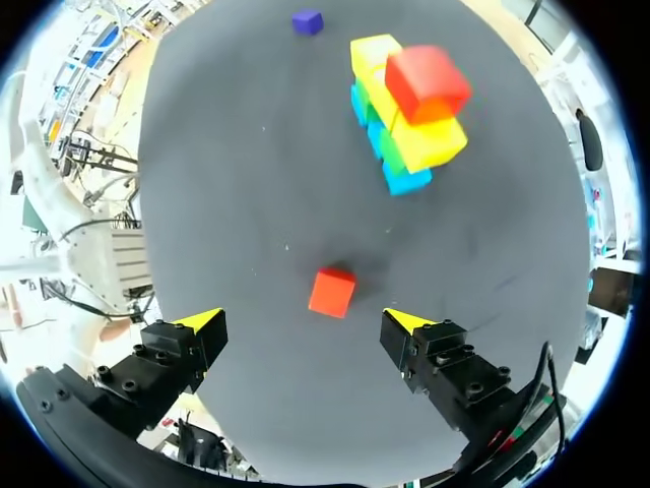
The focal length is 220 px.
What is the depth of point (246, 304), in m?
0.207
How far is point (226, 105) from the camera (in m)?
0.213
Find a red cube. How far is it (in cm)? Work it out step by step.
Position in the image: (332, 290)
Edge pixels: (314, 287), (350, 297)
Span in pixels = sqrt((350 - 314)^2 + (297 - 287)^2) = 37 px
Physical span: about 2.8 cm
Depth = focal length * physical span / span in pixels = 220 * 2.8 / 37 = 16.6 cm
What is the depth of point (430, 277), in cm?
17.0
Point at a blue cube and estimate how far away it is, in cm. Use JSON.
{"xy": [404, 183], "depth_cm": 14.8}
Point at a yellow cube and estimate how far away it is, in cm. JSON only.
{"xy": [428, 144], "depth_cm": 8.8}
